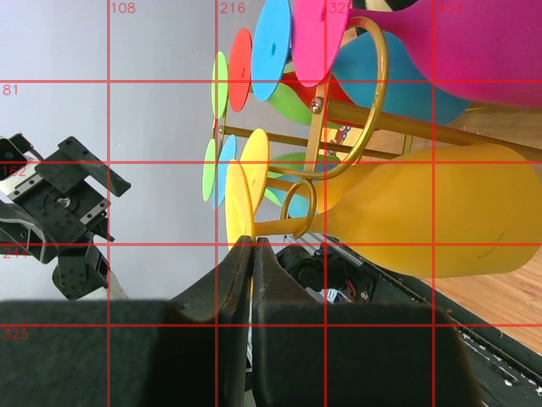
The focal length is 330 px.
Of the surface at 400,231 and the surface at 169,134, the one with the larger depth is the surface at 169,134.
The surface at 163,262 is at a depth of 87.8 cm.
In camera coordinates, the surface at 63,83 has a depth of 70.5 cm.
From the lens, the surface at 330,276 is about 64.1 cm away.
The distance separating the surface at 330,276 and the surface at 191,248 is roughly 41.7 cm.
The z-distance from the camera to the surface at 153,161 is 80.7 cm.
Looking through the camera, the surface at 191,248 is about 89.7 cm away.
